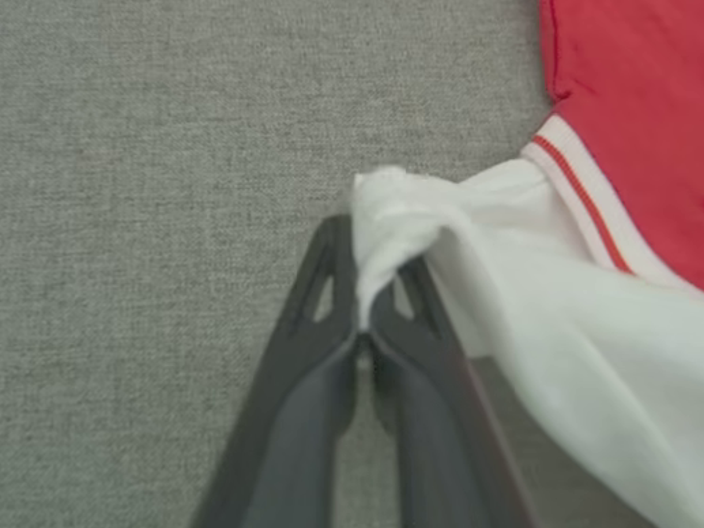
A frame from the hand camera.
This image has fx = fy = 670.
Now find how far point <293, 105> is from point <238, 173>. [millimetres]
25 millimetres

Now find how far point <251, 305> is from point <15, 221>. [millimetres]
60 millimetres

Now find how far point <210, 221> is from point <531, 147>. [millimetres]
83 millimetres

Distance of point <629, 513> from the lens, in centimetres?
14.8 centimetres

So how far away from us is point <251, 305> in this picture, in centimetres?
15.3 centimetres

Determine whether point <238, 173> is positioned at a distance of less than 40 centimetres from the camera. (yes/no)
yes

